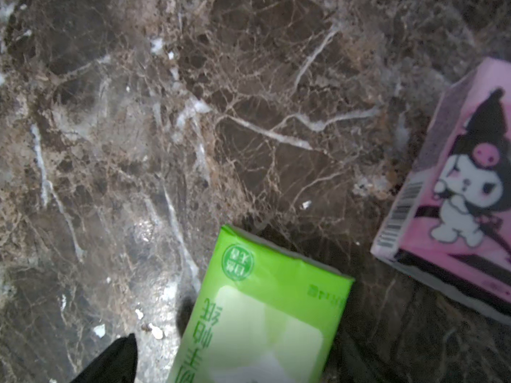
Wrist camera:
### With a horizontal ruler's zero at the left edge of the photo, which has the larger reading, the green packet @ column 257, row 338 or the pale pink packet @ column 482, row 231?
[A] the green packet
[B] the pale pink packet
B

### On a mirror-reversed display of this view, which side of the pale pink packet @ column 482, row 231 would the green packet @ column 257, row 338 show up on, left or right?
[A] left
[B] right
B

